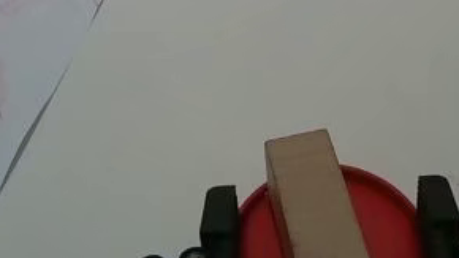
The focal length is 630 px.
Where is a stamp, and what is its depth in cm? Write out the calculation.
Pixel: (318, 228)
Edges: (285, 239), (357, 220)
Size in the image = √((357 − 285)² + (239 − 220)²) = 74 px
True size ≈ 1.9 cm
Distance from the camera = focal length × true size / size in the image = 630 × 1.9 / 74 = 16.2 cm
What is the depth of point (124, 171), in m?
0.206
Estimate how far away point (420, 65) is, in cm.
24.3
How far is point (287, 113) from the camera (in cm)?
22.5
